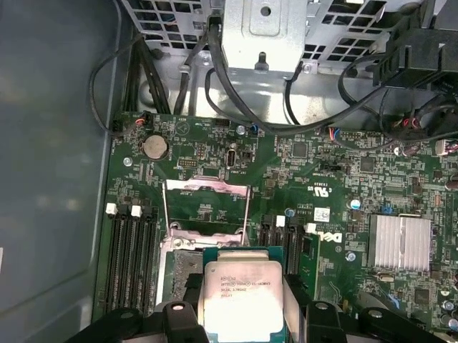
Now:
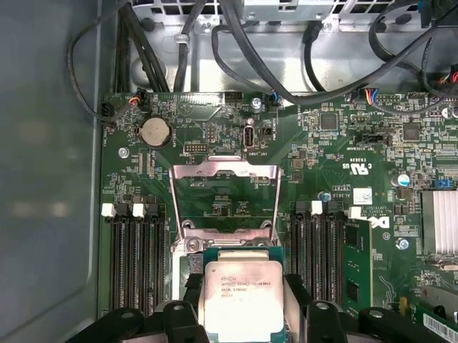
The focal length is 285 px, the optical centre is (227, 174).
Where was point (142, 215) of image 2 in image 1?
[138, 215]
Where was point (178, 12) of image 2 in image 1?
[183, 47]
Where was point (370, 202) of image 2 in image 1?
[327, 220]
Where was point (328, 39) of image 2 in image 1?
[307, 79]
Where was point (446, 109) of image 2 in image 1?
[397, 148]
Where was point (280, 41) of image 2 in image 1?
[267, 78]
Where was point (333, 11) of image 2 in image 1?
[312, 58]
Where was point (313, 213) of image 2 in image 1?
[277, 225]
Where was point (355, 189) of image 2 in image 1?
[316, 208]
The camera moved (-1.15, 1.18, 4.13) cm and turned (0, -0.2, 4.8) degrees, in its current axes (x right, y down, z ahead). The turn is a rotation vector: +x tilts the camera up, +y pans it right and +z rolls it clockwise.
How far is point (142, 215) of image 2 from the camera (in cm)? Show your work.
Same point in image 1: (138, 215)
Lens distortion: small
Without the rotation = (138, 215) rotated by (0, 0.2, -4.8) degrees = (143, 222)
Disparity in y = 222 − 215 = 7 px, too small to triangulate
Estimated depth ≈ 18.3 cm
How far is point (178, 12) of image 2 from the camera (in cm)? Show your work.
Same point in image 1: (183, 47)
Lens distortion: small
Without the rotation = (183, 47) rotated by (0, 0.2, -4.8) degrees = (174, 51)
Disparity in y = 51 − 12 = 39 px
Pixels from centre = 51 − 174 = -123 px
Depth = (focal length × move down − pixels from centre × move ahead) ÷ disparity = (285 × 1.18 − (-123) × 4.13) ÷ 39 = (336.3 − (-507.99)) ÷ 39 = 844.29 ÷ 39 = 21.6 cm
